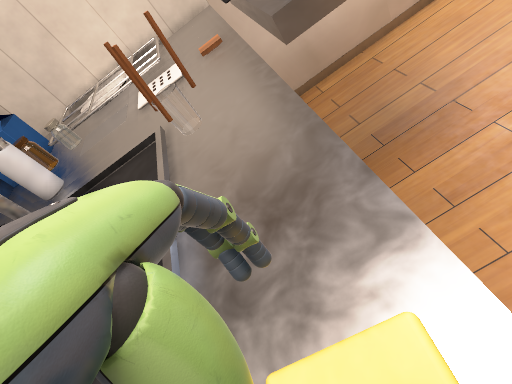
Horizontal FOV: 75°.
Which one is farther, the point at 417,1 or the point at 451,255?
the point at 417,1

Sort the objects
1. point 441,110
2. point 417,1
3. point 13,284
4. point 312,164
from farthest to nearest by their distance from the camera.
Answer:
point 417,1, point 441,110, point 312,164, point 13,284

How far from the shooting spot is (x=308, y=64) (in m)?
2.18

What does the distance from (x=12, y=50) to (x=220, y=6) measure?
1.07 meters

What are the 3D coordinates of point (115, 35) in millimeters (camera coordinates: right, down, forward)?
(-541, -602, 1279)

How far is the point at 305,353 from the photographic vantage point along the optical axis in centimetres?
28.9

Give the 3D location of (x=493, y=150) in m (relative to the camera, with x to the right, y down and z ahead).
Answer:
(0.932, -0.163, 1.304)

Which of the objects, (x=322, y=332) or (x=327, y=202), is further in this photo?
(x=327, y=202)

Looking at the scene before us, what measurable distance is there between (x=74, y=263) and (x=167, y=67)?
44.06 inches

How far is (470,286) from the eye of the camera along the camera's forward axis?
0.833 ft

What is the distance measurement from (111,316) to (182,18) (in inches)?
56.93

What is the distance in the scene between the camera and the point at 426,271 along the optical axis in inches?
10.92

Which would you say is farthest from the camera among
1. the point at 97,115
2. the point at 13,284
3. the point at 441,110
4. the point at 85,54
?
the point at 441,110

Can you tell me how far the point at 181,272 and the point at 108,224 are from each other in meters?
0.38

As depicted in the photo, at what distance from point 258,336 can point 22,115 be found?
1483mm

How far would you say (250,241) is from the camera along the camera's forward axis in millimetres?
205

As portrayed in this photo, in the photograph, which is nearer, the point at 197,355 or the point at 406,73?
the point at 197,355

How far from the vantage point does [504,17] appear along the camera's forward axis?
1.71 meters

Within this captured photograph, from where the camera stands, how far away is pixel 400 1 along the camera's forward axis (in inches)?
82.37

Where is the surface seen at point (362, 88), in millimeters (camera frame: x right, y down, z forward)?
(634, -616, 1979)

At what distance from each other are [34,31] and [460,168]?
5.576ft

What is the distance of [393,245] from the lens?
1.005 feet

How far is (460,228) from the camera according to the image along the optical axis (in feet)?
3.91
